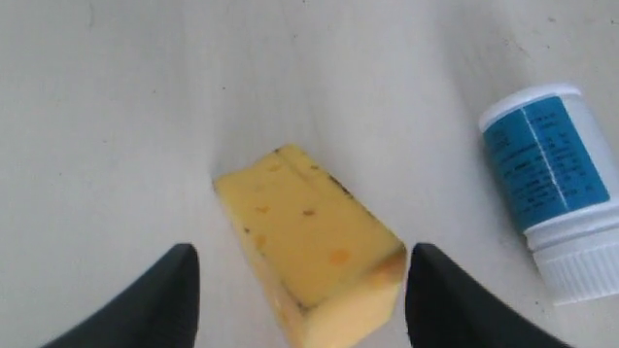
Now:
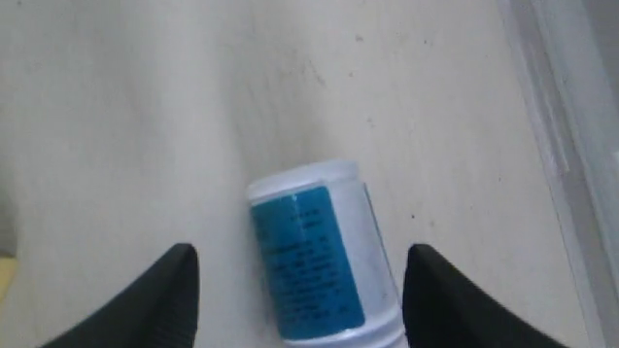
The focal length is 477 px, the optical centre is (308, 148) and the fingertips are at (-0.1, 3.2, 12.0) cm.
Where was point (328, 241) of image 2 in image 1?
[567, 136]
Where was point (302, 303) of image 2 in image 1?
[548, 188]
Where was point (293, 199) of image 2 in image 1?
[529, 108]
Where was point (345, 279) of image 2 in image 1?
[587, 165]
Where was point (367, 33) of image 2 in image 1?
[559, 16]
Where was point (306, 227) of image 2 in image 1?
[545, 127]
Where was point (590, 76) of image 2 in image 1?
out of view
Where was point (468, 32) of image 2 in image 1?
out of view
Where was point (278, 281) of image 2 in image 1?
[521, 177]
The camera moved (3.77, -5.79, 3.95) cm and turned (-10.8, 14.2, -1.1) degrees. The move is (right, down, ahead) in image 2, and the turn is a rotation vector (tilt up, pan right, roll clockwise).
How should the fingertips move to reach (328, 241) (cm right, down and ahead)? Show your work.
Same point in image 1: (567, 136)
Lens distortion: small
Corrected for the turn = (567, 136) rotated by (10.8, -14.2, 1.1) degrees = (434, 53)
Disparity in y = 53 − 241 = -188 px
Pixels from centre = 53 − 148 = -95 px
Depth = (focal length × move down − pixels from centre × move ahead) ÷ disparity = (477 × (-5.79) − (-95) × 3.95) ÷ (-188) = (-2761.83 − (-375.25)) ÷ (-188) = -2386.58 ÷ (-188) = 12.7 cm
Right of the camera = (x − centre x) × depth ÷ focal length = (328 − 308) × 12.7 ÷ 477 = 0.5 cm
Down from the camera = (y − centre y) × depth ÷ focal length = (241 − 148) × 12.7 ÷ 477 = 2.5 cm
From the fingertips = (right, down, depth) − fingertips = (0.5, 2.5, 12.7) − (-0.1, 3.2, 12.0) = (0.6, -0.7, 0.7) cm
Is that point where the fingertips would close? maybe
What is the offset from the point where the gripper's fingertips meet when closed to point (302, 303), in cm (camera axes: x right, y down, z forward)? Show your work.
Same point in image 1: (548, 188)
Lens distortion: small
Corrected for the turn = (548, 188) rotated by (10.8, -14.2, 1.1) degrees = (414, 101)
Disparity in y = 101 − 303 = -202 px
Pixels from centre = 101 − 148 = -47 px
Depth = (focal length × move down − pixels from centre × move ahead) ÷ disparity = (477 × (-5.79) − (-47) × 3.95) ÷ (-202) = (-2761.83 − (-185.65)) ÷ (-202) = -2576.18 ÷ (-202) = 12.8 cm
Right of the camera = (x − centre x) × depth ÷ focal length = (302 − 308) × 12.8 ÷ 477 = -0.2 cm
Down from the camera = (y − centre y) × depth ÷ focal length = (303 − 148) × 12.8 ÷ 477 = 4.2 cm
From the fingertips = (right, down, depth) − fingertips = (-0.2, 4.2, 12.8) − (-0.1, 3.2, 12.0) = (-0.1, 1.0, 0.8) cm
Is that point where the fingertips would close? maybe
